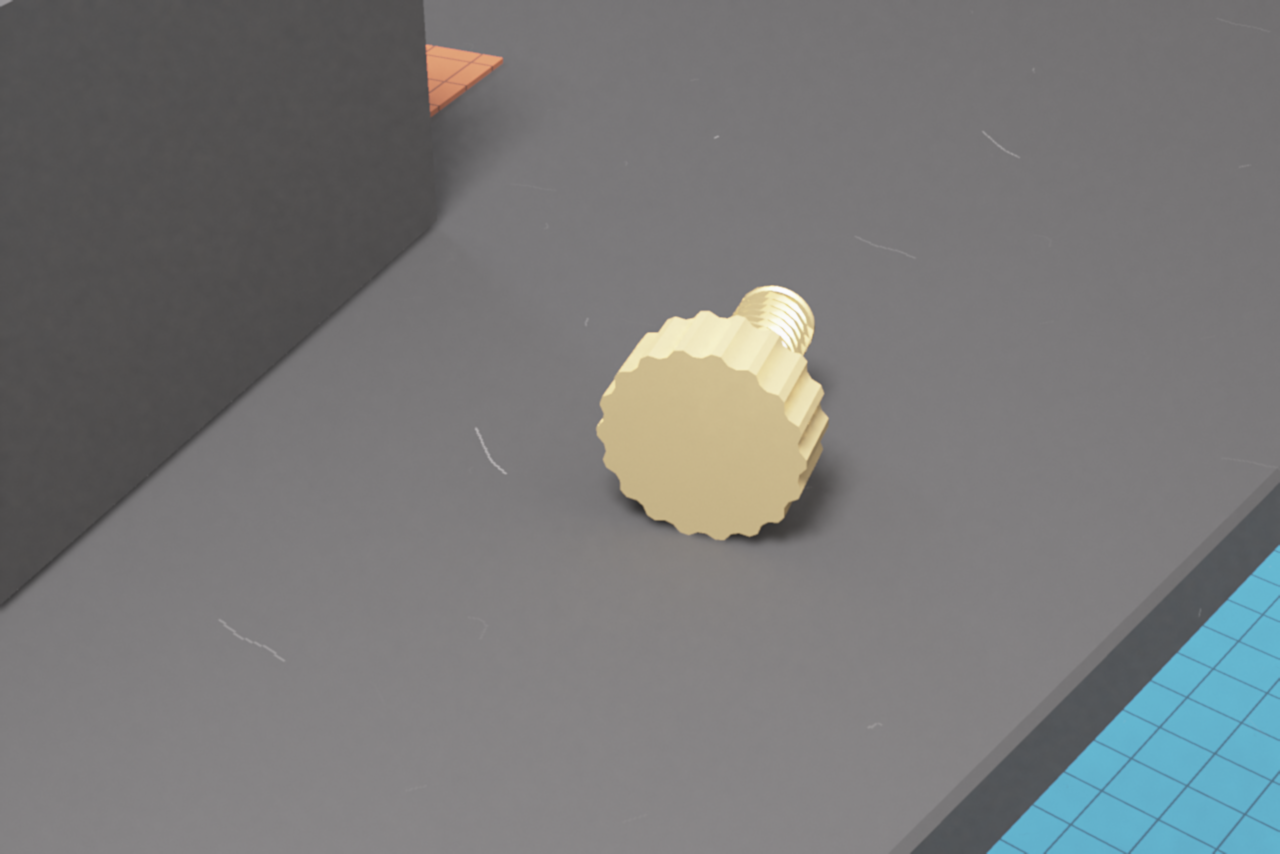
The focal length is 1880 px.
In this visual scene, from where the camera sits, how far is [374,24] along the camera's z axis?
493 millimetres

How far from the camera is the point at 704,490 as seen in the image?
41.5 cm

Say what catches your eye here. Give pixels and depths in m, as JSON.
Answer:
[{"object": "bolt", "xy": [718, 417], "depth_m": 0.403}]

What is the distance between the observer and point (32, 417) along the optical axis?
0.394 meters

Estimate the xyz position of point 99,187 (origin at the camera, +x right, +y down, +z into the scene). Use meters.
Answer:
(-0.115, -0.051, 0.399)

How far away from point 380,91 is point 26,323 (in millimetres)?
147

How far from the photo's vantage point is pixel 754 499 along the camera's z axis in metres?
0.411

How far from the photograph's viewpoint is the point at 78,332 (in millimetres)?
403

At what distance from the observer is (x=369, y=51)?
49.3 cm

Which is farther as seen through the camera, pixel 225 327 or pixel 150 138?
pixel 225 327

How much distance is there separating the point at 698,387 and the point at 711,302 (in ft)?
0.379

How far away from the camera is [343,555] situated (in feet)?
1.364

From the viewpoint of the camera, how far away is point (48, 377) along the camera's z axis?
397 mm

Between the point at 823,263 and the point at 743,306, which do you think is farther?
the point at 823,263

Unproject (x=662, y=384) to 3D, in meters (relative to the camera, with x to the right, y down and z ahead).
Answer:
(0.005, -0.009, 0.404)

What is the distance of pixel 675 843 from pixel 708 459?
97 millimetres

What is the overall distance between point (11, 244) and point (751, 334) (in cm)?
15.4

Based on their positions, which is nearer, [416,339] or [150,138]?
[150,138]
